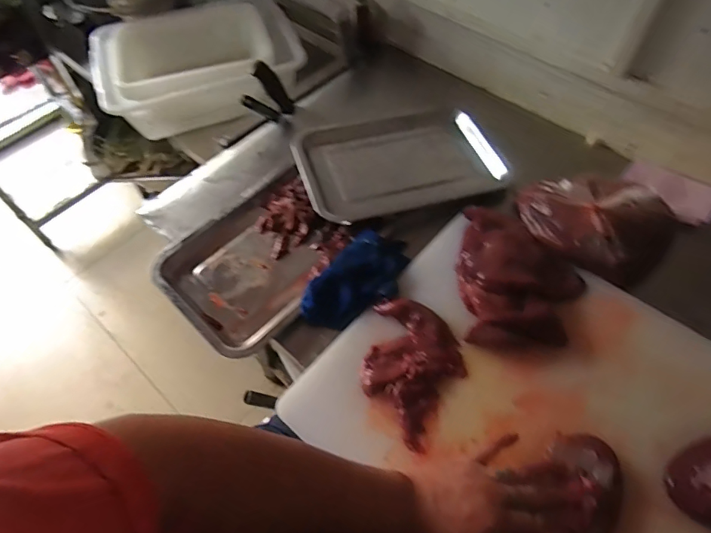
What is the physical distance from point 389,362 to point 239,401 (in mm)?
665

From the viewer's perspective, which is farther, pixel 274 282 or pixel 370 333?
pixel 274 282

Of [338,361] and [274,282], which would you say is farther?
[274,282]

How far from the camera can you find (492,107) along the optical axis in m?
0.88

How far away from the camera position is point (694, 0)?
562 mm

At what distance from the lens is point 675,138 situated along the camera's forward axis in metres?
0.68

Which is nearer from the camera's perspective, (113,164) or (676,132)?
(676,132)

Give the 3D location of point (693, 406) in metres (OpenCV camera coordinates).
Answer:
(0.387, 0.160, 0.531)

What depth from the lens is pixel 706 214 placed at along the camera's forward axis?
0.67 meters

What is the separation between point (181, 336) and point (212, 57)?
725mm

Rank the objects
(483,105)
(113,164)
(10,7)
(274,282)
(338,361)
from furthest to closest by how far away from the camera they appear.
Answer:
(10,7)
(113,164)
(483,105)
(274,282)
(338,361)

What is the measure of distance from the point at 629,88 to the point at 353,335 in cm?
54.0

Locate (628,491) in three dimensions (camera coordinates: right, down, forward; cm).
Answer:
(26.9, 22.2, 45.8)

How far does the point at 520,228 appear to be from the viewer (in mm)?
629

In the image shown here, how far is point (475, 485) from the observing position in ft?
1.43

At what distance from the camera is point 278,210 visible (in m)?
0.68

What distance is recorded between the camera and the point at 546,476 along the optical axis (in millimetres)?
455

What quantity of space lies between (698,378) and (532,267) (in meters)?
0.23

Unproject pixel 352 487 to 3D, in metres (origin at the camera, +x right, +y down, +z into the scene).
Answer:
(-0.002, 0.201, 0.421)

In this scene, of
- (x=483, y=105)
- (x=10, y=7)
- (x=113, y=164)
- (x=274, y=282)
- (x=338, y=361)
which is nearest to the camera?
(x=338, y=361)

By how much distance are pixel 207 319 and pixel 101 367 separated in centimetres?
98.3

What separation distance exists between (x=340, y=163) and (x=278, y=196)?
12.0 centimetres

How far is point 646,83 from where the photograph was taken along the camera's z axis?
25.89 inches
